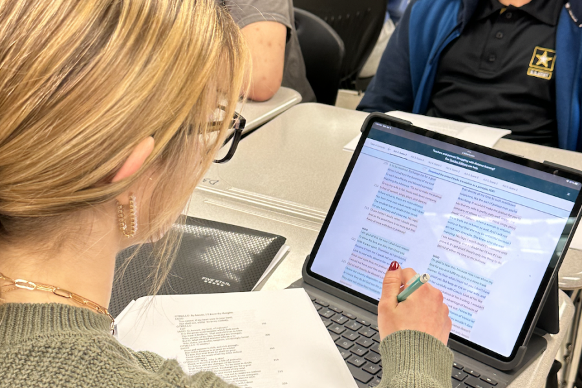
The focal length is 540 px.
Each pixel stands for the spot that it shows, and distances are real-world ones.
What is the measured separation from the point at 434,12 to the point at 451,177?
3.53ft

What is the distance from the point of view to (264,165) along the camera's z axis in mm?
1192

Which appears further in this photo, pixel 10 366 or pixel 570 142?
pixel 570 142

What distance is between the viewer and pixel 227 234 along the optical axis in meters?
0.90

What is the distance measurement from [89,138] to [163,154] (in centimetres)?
10

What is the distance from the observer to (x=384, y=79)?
70.0 inches

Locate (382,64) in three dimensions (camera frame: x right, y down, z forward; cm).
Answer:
(31, -43, 179)

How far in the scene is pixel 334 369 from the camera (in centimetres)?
65

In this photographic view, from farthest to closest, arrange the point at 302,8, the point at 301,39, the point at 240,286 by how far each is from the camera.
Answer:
the point at 302,8, the point at 301,39, the point at 240,286

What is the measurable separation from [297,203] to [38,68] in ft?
2.25

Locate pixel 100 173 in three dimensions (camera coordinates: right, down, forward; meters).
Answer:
(-0.16, -0.02, 0.45)

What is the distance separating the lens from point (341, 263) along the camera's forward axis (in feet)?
2.60

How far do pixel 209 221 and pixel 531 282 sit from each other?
52cm

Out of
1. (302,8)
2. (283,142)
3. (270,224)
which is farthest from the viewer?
(302,8)

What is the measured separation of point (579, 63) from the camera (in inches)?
57.7

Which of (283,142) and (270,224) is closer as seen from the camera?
(270,224)

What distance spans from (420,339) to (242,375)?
0.21 m

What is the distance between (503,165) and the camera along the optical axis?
0.73 meters

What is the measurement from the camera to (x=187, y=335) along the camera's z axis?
2.21 feet

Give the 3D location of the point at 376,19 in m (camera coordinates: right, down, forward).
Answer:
(0.44, -0.89, 2.75)

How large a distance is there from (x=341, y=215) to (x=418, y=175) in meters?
0.13

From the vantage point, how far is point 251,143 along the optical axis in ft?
4.20

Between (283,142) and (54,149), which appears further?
(283,142)
